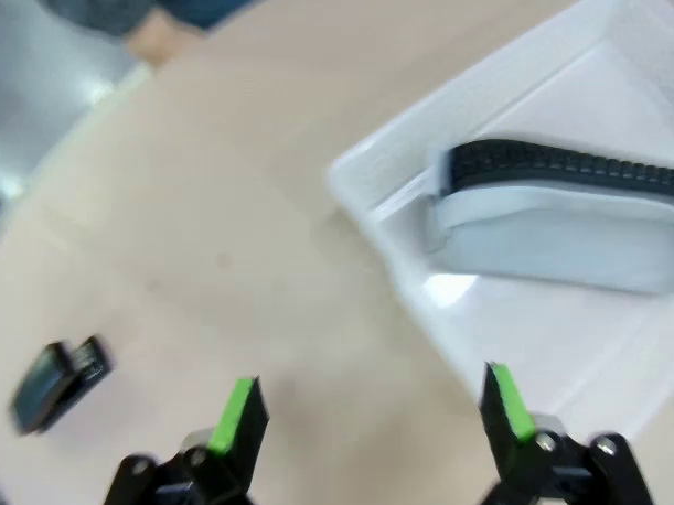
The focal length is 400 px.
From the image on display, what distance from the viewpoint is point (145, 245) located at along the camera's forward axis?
0.284 metres

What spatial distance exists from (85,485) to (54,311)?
155 mm

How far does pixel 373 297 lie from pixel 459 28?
0.229 metres

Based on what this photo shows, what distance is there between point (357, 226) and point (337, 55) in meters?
0.142

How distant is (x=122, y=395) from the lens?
0.264 meters

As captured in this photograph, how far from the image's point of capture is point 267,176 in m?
0.281

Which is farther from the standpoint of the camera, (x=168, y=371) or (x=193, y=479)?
(x=168, y=371)

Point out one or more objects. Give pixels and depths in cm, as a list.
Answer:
- pouch (563, 223): 21.1 cm

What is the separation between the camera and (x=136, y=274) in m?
0.281

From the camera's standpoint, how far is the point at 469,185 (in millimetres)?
182

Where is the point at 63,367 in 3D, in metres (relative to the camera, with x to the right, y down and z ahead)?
(-0.190, 0.079, 0.223)

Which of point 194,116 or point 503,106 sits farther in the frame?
point 194,116

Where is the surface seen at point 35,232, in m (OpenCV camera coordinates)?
(-0.286, -0.021, 0.303)

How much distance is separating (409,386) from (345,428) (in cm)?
5.0

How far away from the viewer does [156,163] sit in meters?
0.296

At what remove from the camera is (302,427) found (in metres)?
0.248

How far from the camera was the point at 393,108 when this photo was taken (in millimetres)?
278

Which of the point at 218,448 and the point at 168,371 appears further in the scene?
the point at 168,371
